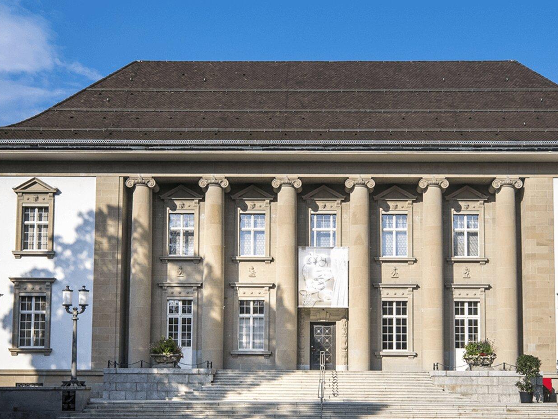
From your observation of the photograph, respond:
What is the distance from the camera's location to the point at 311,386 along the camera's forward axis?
1328 inches

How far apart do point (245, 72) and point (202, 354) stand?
43.7 feet

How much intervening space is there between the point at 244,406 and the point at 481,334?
10.6 meters

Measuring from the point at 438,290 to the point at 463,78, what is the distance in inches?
418

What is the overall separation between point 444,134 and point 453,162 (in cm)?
115

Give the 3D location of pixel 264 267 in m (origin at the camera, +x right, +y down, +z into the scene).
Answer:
(-0.55, 2.22, 37.83)

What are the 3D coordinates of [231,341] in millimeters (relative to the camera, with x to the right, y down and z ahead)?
(-1786, 4961, 37536)

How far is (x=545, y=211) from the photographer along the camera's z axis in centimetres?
3655

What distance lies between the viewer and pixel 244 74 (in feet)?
142

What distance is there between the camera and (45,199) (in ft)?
123

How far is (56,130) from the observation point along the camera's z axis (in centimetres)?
3817

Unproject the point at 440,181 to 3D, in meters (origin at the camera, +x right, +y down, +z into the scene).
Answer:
(6.04, -1.05, 37.01)

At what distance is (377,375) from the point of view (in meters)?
34.9

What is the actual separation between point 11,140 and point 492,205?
59.4 feet

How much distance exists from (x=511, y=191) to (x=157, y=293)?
13.8 metres

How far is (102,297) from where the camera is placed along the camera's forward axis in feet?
120

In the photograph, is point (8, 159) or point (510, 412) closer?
point (510, 412)

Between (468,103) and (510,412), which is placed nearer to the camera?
(510,412)

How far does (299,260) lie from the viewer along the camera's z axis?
124ft

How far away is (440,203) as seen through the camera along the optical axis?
37011 millimetres

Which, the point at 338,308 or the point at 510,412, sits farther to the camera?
the point at 338,308
